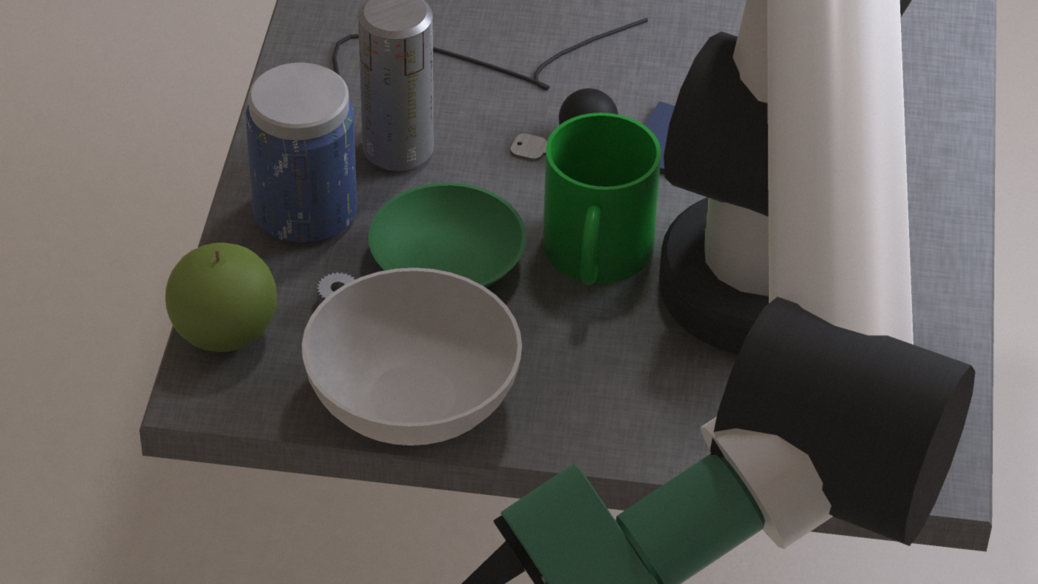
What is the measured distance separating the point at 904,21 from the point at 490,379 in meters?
0.523

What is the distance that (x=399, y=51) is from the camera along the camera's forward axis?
1864 mm

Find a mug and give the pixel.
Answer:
(597, 216)

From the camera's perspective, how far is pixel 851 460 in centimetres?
144.9

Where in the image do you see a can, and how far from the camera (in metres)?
[397, 82], 1.884 metres

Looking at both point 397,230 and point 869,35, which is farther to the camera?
point 397,230

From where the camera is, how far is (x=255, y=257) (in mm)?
1795

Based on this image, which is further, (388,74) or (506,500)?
(506,500)

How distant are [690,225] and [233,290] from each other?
33.2 centimetres

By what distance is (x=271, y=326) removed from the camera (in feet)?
6.017

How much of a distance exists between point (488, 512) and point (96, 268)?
0.527m

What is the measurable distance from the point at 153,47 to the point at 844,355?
5.504ft

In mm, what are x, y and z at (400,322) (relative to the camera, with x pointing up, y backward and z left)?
(-21, -1813, 82)

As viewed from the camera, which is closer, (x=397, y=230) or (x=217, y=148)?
(x=397, y=230)

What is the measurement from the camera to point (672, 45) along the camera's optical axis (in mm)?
2059

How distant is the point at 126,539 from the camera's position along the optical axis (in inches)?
97.88

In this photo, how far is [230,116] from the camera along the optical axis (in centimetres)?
291.8

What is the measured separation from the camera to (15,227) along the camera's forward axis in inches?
109.71

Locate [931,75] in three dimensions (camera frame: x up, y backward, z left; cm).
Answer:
(16.8, -203.9, -32.0)
